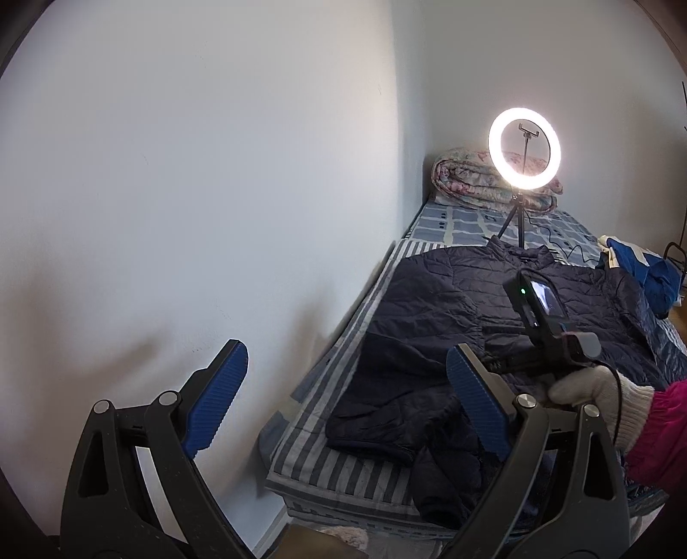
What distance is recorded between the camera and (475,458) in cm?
21.4

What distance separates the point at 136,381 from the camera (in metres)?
0.132

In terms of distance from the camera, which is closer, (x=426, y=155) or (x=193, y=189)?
(x=193, y=189)

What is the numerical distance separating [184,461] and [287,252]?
26.8cm

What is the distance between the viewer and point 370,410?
29.8cm

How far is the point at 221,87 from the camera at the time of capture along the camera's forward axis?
158mm

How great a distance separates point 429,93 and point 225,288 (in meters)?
1.600

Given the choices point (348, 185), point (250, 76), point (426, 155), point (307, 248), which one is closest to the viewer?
point (250, 76)

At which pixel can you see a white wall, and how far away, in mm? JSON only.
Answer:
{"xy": [193, 172], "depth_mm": 162}

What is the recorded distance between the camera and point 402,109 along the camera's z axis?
71.7 centimetres

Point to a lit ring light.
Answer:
(524, 147)

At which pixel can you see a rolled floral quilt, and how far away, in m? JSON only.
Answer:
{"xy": [464, 181], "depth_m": 1.217}

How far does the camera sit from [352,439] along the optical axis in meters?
0.264

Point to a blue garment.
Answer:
(644,267)

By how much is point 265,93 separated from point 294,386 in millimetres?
378

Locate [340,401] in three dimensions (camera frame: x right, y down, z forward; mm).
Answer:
(-5, 170, 315)

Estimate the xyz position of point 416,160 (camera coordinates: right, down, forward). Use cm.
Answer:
(30.9, -47.6, 102.8)

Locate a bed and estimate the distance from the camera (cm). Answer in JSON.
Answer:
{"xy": [344, 469], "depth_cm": 24.1}

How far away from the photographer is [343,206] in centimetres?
43.0

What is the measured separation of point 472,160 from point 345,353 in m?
1.203

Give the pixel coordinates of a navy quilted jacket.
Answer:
(451, 297)

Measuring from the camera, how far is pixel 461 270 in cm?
60.4

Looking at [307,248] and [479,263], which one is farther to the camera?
[479,263]
